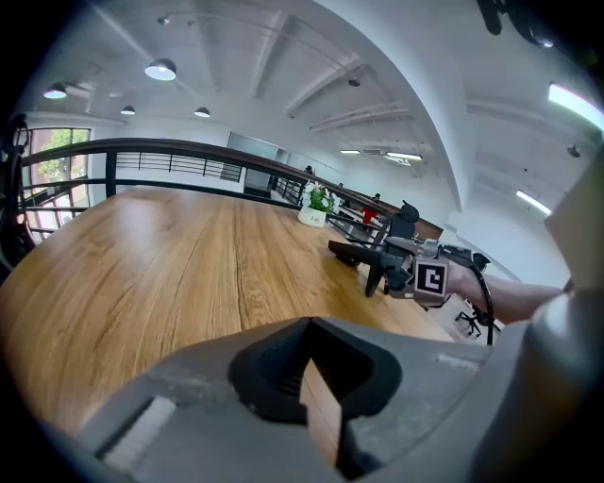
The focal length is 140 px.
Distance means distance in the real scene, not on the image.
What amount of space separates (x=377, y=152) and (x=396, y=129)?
3.657 feet

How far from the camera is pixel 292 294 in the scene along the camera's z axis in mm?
260

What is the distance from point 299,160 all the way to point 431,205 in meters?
4.633

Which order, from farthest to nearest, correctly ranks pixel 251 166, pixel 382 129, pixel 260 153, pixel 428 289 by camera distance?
1. pixel 260 153
2. pixel 382 129
3. pixel 251 166
4. pixel 428 289

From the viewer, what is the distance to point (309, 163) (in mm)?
4899

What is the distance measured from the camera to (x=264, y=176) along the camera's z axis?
4212 mm

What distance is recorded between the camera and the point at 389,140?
3.213m

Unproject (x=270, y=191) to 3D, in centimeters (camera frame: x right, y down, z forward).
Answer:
(-107.2, -166.9, 428.3)

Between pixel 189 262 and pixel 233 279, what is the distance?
0.096 meters

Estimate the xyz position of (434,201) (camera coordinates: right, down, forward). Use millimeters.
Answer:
(3866, -1292, 3278)

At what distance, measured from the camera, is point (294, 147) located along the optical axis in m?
4.523

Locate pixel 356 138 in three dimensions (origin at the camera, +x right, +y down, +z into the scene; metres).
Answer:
(1.724, -3.555, 3.951)

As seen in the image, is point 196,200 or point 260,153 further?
point 260,153

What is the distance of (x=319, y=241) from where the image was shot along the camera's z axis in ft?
1.736

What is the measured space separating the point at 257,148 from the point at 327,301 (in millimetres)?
5605

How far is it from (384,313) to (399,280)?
0.095m

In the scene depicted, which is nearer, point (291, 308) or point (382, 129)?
point (291, 308)

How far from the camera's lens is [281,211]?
0.712 metres

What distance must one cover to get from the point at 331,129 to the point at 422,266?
5.580 m

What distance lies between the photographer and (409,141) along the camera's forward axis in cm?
280.6

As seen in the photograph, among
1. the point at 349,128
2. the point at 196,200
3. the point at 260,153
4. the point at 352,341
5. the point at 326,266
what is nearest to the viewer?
the point at 352,341

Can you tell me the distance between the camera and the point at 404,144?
2.968 metres

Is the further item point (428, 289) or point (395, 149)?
point (395, 149)
